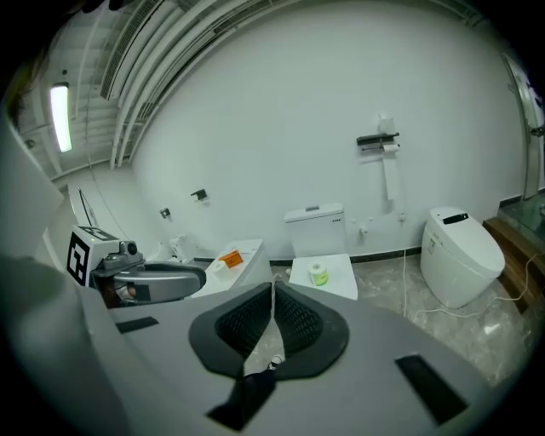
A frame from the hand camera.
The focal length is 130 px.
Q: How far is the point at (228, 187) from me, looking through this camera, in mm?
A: 1297
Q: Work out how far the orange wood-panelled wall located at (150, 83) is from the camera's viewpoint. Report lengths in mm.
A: can't see any orange wood-panelled wall
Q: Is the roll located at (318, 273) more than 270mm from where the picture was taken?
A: yes
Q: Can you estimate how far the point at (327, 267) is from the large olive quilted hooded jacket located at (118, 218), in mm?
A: not in view
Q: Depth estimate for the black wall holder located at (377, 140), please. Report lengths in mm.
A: 657
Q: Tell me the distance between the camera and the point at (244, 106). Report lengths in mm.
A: 898
